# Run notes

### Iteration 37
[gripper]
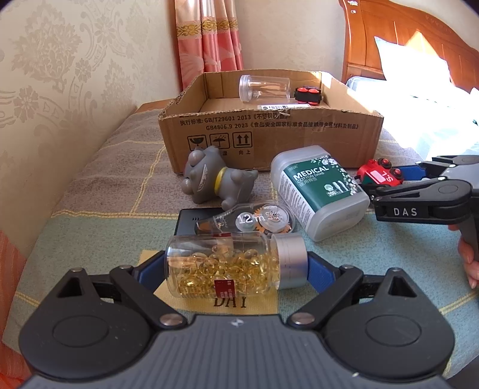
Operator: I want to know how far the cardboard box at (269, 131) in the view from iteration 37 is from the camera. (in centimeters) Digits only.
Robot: 22.3
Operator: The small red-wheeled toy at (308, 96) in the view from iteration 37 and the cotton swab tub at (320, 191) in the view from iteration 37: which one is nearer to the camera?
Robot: cotton swab tub

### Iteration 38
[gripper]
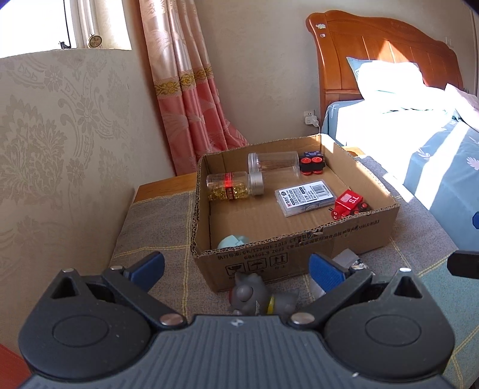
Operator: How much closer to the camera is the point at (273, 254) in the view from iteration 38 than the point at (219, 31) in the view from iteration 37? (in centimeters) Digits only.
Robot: 56.6
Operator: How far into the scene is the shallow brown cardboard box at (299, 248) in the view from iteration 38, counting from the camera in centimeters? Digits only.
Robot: 23.2
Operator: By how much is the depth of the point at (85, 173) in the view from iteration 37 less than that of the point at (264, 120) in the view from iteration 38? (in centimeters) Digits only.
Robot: 115.9
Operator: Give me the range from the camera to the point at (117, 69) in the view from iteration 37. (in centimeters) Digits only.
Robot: 38.3
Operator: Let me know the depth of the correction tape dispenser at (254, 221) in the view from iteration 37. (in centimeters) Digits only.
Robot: 18.6
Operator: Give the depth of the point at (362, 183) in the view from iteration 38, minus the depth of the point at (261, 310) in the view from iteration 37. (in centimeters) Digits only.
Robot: 15.6
